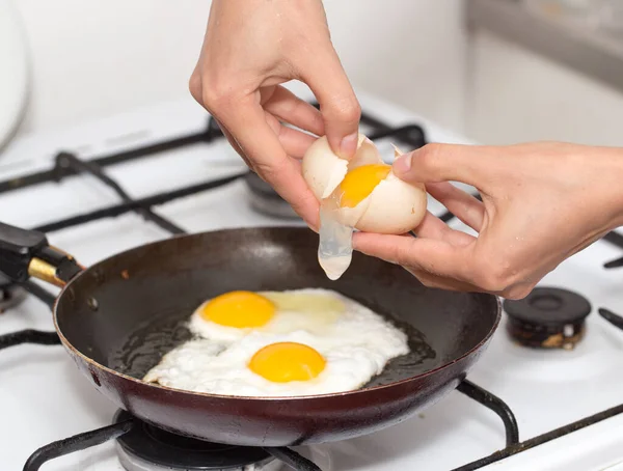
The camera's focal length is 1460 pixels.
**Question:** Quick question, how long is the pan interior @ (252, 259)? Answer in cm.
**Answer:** About 23.7 centimeters.

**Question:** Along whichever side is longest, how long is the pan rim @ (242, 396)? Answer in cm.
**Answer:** About 20.4 centimeters.

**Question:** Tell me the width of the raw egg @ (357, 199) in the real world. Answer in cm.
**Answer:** About 5.2 centimeters.

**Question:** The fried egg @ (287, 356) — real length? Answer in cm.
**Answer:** About 13.5 centimeters.

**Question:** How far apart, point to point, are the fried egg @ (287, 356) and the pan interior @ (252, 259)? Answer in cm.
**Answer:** About 12.8 centimeters.

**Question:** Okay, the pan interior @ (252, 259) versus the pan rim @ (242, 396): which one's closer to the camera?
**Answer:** The pan rim.

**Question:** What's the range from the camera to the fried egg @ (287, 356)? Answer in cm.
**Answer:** About 72.4 centimeters.

